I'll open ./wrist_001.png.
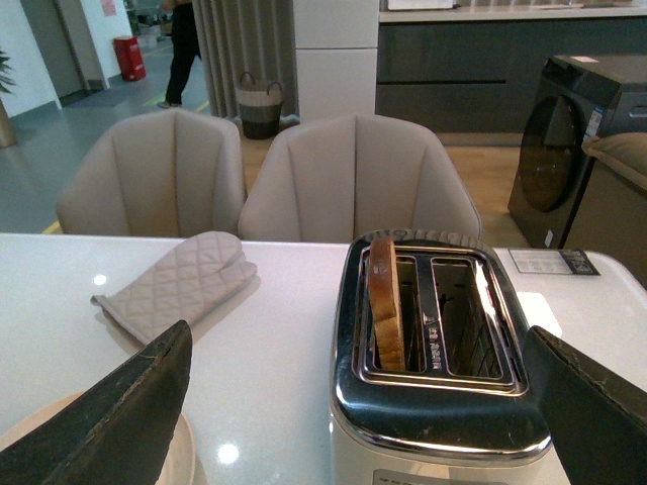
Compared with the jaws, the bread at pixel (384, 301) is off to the right.
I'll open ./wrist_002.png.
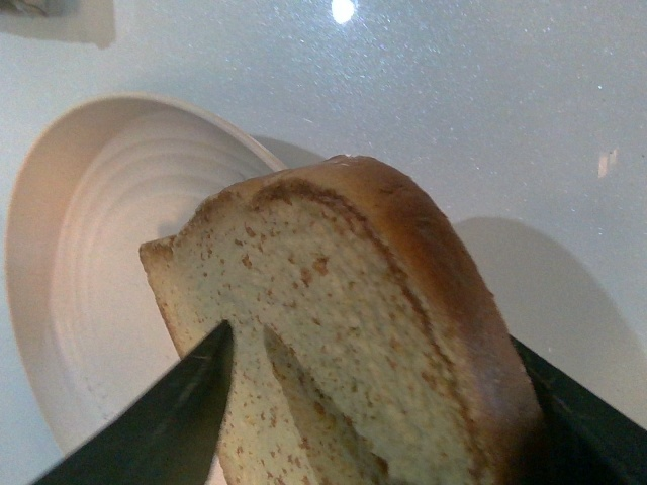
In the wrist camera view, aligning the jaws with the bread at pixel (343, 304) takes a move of 0.4 cm to the left and 2.2 cm up.
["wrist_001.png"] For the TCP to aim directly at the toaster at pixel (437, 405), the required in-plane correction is 6.5 cm to the right and 14.8 cm down.
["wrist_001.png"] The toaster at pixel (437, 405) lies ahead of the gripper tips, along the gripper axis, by 9.7 cm.
